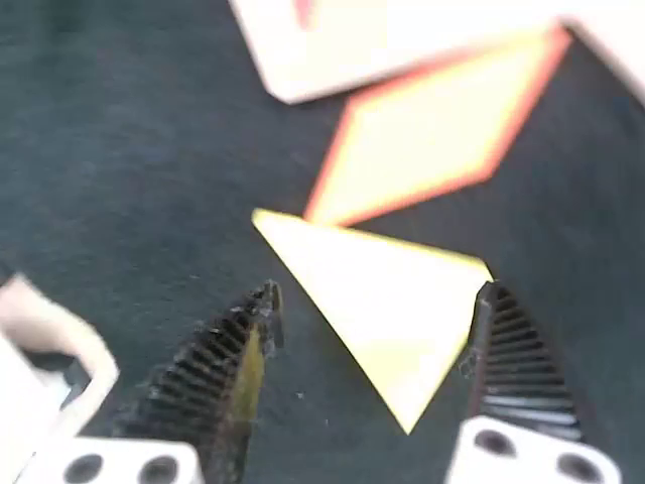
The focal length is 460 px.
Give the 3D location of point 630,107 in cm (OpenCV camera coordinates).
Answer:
(8.1, -3.3, 11.8)

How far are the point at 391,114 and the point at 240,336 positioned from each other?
6.6cm

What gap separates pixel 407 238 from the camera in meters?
0.14

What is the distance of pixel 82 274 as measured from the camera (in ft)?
0.47

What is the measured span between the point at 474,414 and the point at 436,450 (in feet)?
0.36

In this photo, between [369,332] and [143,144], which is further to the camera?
[369,332]

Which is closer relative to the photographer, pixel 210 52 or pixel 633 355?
pixel 210 52

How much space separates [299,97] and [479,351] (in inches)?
2.87

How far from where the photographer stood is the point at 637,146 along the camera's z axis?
124mm

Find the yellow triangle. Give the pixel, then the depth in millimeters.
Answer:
[388,314], 149 millimeters

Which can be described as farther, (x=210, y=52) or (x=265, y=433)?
(x=265, y=433)

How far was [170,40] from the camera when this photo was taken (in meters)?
0.11

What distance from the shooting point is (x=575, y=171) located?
5.00 inches

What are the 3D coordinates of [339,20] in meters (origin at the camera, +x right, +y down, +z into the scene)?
(0.005, -0.049, 0.106)

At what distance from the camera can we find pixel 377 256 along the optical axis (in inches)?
5.47

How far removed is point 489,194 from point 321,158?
0.05 meters

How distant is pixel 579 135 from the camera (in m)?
0.12

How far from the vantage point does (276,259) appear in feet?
0.46
